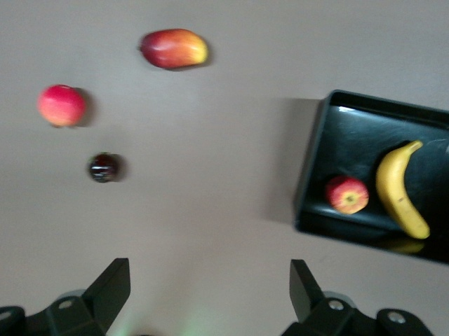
Laterally, the oblong red-and-yellow fruit at (173, 48) lies away from the gripper tips by 8.3 centimeters left.
In the gripper's frame, the oblong red-and-yellow fruit at (173, 48) sits relative to its pointing line, up or down, at 24.7 centimeters up.
The straight-line distance between the gripper tips and the apple at (346, 194) is 38.6 centimeters.
Depth-wise, along the approach, the oblong red-and-yellow fruit at (173, 48) lies in front of the fingers by 32.9 centimeters.
